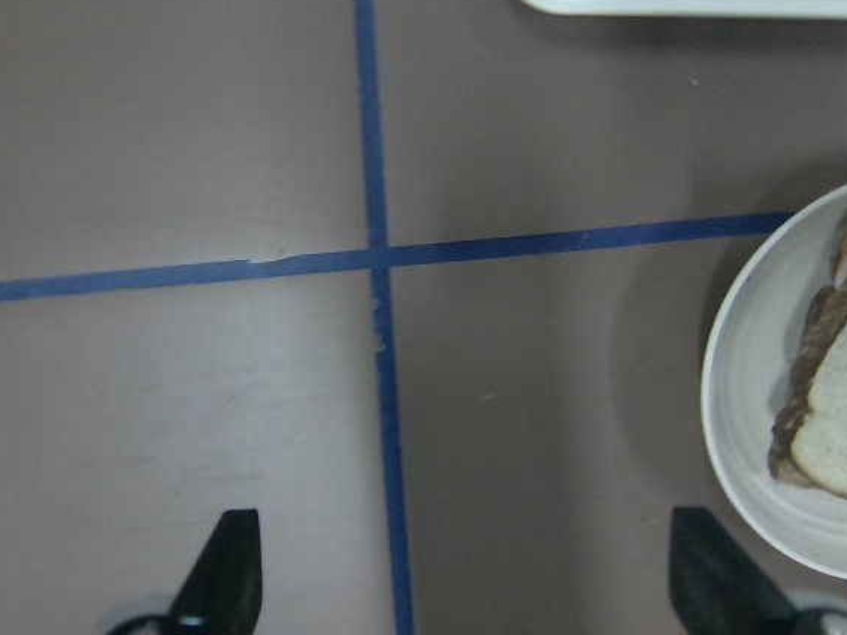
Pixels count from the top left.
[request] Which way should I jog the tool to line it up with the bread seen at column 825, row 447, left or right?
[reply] Right.
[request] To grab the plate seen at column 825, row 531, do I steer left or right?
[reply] Right.
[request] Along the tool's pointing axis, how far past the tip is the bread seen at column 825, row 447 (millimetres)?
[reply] About 158 mm.
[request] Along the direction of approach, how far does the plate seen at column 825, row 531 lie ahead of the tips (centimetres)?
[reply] About 17.8 cm.
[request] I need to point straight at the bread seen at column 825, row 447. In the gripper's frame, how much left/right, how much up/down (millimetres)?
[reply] Right: 181 mm, down: 38 mm.
